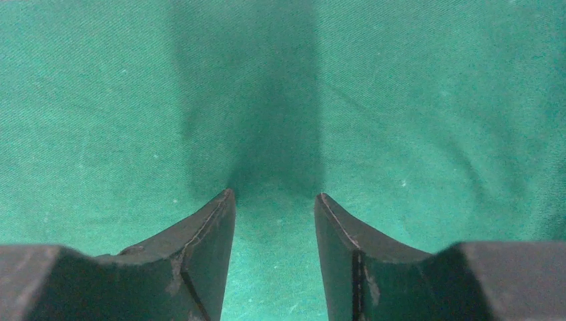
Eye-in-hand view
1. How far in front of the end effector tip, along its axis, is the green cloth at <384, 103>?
1.0 inches in the pointing direction.
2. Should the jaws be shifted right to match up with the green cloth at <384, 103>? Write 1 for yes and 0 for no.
1
